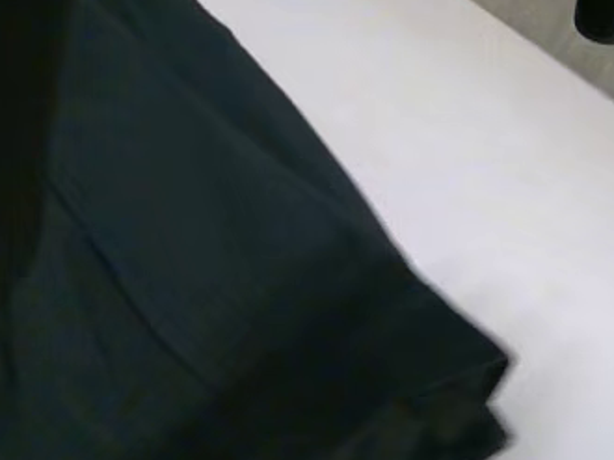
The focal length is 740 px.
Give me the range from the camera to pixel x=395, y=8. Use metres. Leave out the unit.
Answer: 0.657
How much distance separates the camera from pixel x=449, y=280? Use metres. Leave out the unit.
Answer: 0.369
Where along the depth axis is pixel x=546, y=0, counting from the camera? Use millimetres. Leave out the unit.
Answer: 703
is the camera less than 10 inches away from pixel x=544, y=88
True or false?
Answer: False.
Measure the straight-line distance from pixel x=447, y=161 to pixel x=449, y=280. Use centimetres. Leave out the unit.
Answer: 12.1
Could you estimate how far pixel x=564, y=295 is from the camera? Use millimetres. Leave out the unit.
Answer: 389
